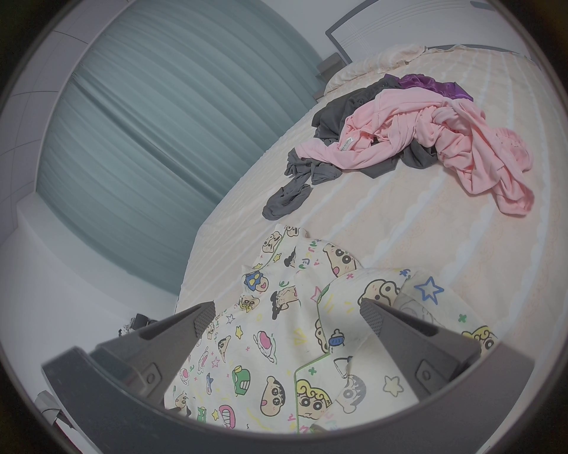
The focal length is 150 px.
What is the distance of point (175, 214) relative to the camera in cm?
136.8

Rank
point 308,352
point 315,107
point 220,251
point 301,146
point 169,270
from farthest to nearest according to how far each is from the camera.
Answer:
point 169,270, point 315,107, point 220,251, point 301,146, point 308,352

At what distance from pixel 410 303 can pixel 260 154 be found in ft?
4.851

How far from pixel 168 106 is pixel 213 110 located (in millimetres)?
412

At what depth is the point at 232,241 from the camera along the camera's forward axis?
49.9cm

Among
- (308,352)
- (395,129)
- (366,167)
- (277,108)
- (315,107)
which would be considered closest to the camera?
(308,352)

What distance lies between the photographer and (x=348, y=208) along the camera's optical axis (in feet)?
0.784

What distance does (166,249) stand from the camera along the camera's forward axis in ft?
4.953

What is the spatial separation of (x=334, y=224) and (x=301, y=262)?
0.287 feet

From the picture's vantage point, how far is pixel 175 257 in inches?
63.00

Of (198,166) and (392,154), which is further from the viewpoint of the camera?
(198,166)

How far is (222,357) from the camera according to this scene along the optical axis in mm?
224

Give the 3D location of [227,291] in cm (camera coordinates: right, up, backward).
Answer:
(-13.9, -15.9, -34.7)

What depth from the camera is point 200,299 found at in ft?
1.437

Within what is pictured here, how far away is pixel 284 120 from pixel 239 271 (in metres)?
1.425

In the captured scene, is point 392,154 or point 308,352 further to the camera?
point 392,154

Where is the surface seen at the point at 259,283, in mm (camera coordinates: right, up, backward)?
(-42, -98, -255)

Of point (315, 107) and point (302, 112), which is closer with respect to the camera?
point (315, 107)

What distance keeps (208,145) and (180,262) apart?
1.383m

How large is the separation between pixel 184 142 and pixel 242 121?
0.539 meters

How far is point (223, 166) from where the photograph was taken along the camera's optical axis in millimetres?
1289

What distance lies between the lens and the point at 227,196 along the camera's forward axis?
3.568ft

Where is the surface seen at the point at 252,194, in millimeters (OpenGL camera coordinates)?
(-131, 139, -637)
